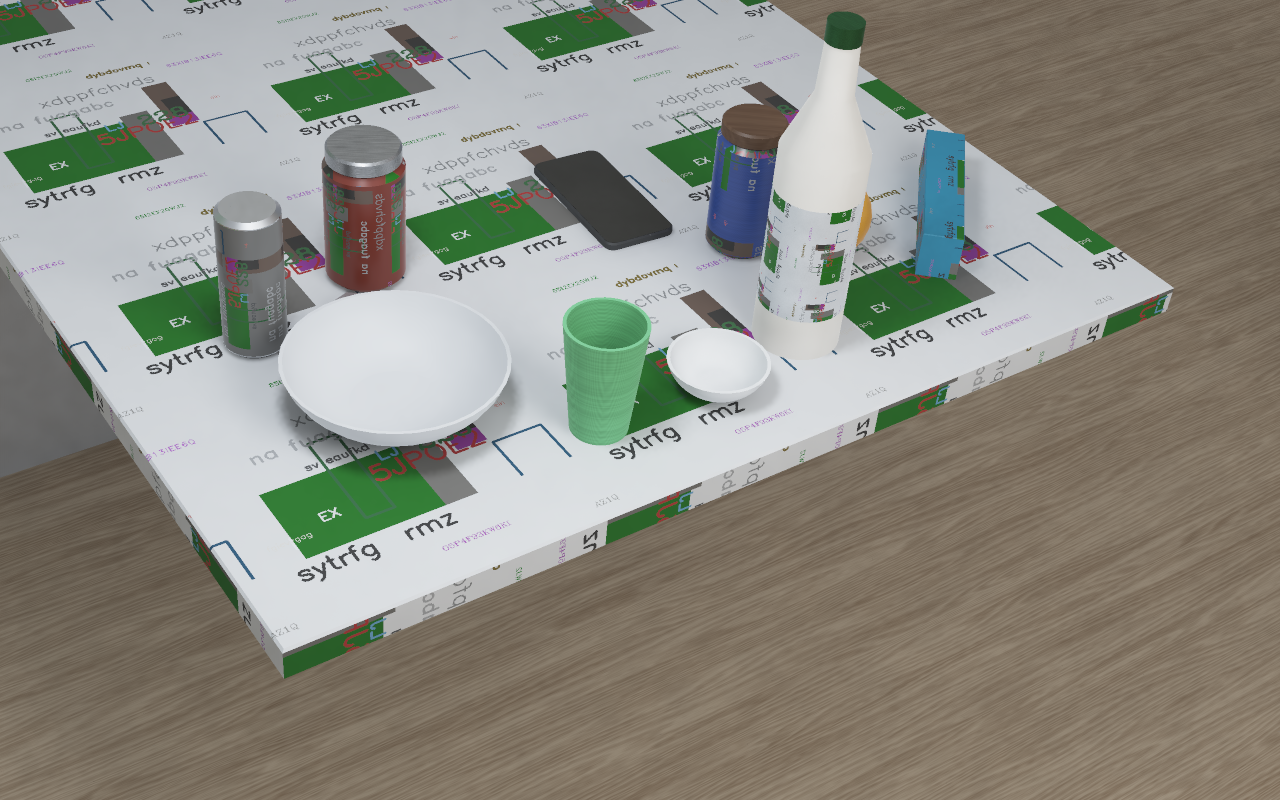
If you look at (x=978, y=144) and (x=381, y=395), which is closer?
(x=381, y=395)

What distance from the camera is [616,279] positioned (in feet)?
5.418

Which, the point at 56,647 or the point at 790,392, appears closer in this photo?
the point at 790,392

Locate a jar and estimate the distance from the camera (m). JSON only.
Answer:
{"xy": [743, 179], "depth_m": 1.631}

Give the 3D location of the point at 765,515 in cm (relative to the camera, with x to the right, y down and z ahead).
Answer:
(16.5, 15.2, 244.4)

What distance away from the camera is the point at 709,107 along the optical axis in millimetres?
1895

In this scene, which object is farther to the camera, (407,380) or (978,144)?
(978,144)

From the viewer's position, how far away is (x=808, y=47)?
2010mm

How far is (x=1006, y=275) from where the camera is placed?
1.704m

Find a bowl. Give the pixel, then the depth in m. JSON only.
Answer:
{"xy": [394, 366], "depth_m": 1.525}

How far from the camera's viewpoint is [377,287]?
1601mm

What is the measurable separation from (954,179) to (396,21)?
0.636 metres

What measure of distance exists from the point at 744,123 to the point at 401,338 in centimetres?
35.6

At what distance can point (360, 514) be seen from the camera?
1.394 meters

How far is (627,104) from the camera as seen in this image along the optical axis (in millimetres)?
1887

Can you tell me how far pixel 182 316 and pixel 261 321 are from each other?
101 mm

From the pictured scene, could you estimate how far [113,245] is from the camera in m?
1.631

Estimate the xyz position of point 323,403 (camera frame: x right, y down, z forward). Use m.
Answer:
(-0.251, 0.003, 1.474)
